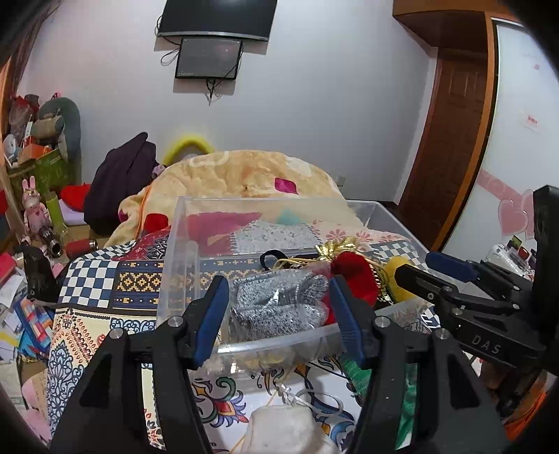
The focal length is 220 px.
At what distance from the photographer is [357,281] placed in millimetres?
154

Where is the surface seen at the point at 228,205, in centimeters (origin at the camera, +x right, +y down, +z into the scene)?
(-5.4, -2.1, 22.1)

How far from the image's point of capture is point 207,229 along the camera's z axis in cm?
22.8

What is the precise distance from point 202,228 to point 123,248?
8.99 inches

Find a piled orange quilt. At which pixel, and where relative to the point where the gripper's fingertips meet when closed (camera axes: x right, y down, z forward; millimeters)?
(245, 175), offset (-120, -208, 584)

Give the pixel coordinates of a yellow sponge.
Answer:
[398, 288]

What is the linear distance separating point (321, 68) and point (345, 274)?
1649mm

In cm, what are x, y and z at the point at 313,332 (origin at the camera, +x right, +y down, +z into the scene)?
(1.9, 6.1, 11.1)

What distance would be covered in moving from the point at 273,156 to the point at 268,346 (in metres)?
0.766

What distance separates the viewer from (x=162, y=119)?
114.9 cm

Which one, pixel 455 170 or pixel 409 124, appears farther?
pixel 409 124

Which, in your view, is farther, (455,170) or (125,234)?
(455,170)

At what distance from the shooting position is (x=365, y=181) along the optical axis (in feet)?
6.499

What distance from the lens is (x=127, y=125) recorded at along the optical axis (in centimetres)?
106.4

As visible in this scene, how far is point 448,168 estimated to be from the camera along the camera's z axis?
4.938 feet

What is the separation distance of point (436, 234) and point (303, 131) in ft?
5.176

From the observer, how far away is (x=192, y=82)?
1082 mm

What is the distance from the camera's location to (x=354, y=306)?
0.088m

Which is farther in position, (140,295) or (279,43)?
(279,43)

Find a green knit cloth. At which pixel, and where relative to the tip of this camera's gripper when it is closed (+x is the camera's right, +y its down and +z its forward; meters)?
[353,374], offset (0.062, 0.090, 0.010)

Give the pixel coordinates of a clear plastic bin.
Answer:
(182, 251)
